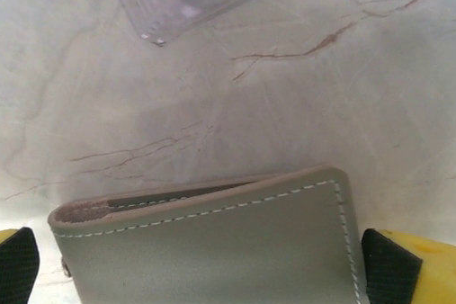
Relative to the gripper, the wallet located at (252, 253) is on the right.
